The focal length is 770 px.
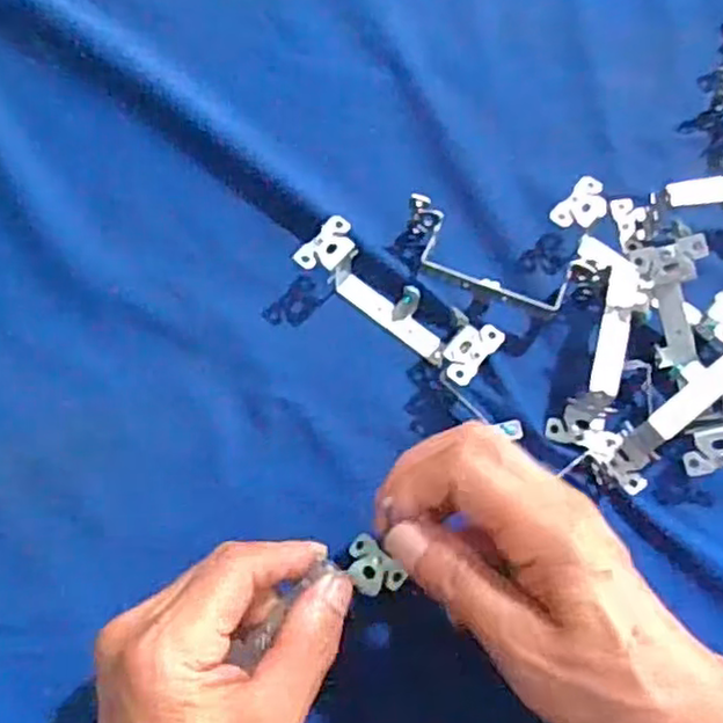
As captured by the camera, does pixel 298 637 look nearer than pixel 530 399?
Yes

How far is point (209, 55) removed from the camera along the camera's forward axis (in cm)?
44.9

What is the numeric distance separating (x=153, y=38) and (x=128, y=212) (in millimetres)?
115

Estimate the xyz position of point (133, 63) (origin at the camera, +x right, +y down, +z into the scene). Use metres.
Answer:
(-0.131, -0.172, 0.443)

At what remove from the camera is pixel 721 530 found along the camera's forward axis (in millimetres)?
354

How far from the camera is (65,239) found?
409 mm

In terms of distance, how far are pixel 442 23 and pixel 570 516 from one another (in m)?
0.321

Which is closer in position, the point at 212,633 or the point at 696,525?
the point at 212,633

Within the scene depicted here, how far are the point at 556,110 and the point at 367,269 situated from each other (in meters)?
0.152

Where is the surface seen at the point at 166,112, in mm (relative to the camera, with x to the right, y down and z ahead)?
(-110, -140, 432)

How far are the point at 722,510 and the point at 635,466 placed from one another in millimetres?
43

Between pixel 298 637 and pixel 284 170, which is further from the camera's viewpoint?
pixel 284 170

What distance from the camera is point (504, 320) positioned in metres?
0.392

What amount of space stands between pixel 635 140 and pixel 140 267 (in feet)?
0.922

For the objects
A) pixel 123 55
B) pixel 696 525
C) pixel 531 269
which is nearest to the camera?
pixel 696 525

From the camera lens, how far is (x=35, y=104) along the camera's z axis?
434 millimetres

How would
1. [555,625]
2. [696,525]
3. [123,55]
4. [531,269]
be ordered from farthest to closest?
[123,55] > [531,269] > [696,525] > [555,625]

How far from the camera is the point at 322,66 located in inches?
17.76

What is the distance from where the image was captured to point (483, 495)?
0.899ft

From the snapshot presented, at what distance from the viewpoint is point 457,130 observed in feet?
1.429

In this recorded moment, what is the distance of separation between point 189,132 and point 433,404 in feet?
0.671

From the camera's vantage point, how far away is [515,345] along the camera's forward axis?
1.277ft

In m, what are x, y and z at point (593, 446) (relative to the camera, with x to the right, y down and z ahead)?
(0.112, 0.041, 0.369)
